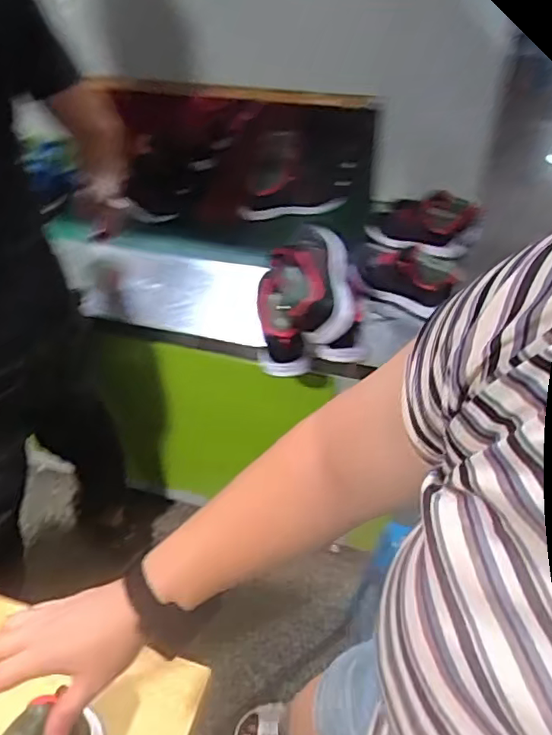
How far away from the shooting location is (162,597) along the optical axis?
481 mm

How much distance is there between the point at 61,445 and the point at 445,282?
0.877 meters

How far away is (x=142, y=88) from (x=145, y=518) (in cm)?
115.3

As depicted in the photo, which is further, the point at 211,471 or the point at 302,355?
the point at 211,471

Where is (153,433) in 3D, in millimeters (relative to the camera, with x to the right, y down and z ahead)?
(-290, 157, 1397)

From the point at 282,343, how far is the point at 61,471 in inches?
42.32

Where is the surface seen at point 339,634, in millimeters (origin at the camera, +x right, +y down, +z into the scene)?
(152, 642, 1419)

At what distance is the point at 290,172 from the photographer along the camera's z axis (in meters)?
1.539

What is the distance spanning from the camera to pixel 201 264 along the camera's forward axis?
4.503 feet

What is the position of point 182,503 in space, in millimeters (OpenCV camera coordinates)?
(-272, 392, 1708)

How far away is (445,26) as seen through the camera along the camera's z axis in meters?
1.216

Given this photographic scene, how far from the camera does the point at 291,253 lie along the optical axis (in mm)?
997

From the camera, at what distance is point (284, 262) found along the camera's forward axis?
0.985 metres

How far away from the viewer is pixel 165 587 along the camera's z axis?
47.2 centimetres

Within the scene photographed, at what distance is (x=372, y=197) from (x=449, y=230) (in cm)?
26.7

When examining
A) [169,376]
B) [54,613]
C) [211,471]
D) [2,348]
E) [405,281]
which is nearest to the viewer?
[54,613]

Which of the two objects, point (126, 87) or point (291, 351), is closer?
point (291, 351)

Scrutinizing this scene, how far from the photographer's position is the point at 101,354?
116.7cm

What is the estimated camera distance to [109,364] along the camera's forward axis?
1200mm

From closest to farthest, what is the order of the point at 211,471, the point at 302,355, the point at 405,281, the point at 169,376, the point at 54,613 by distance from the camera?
the point at 54,613
the point at 302,355
the point at 405,281
the point at 169,376
the point at 211,471

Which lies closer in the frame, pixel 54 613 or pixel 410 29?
pixel 54 613

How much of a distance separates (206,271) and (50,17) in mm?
843

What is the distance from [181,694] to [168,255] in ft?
3.268
